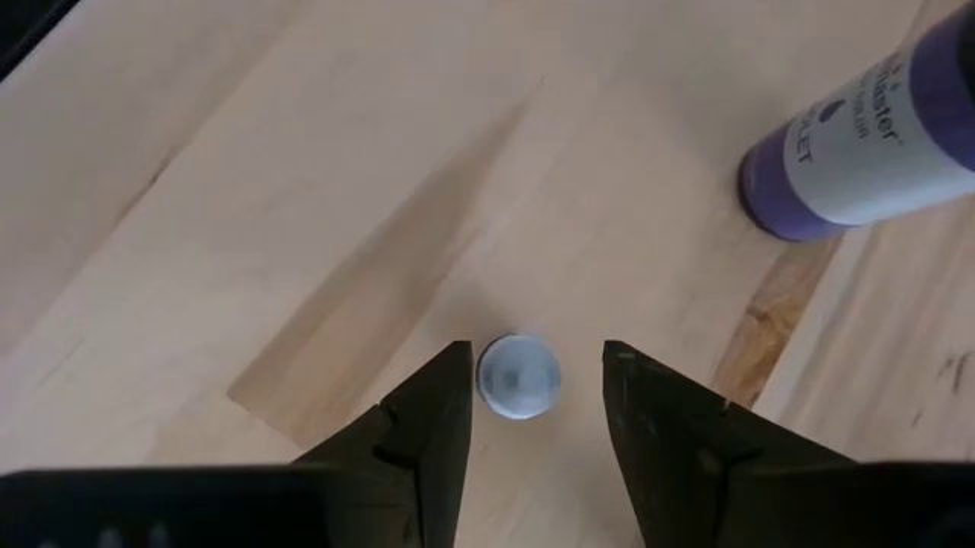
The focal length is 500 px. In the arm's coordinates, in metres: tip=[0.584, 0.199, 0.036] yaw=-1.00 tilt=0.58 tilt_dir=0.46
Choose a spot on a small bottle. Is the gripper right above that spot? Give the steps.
Small bottle: at (869, 159)
Spot straight below the gripper: (544, 359)
Error right in the image: about 0.069 m
Error up in the image: about 0.043 m
Image right, in the arm's axes = (cos(yaw), sin(yaw)) = (cos(-1.00), sin(-1.00)) = (0.540, -0.841)
Image up, in the arm's axes = (-sin(yaw), cos(yaw)) = (0.841, 0.540)
Move = error right * image right + error up * image up = 0.069 * (0.540, -0.841) + 0.043 * (0.841, 0.540) = (0.073, -0.035) m
Goal = tip + move = (0.584, 0.199) + (0.073, -0.035) = (0.657, 0.164) m
Distance to move = sqrt(0.073^2 + (-0.035)^2) = 0.081 m
Lined up (within 0.02 m)? 0.081 >= 0.02, so no
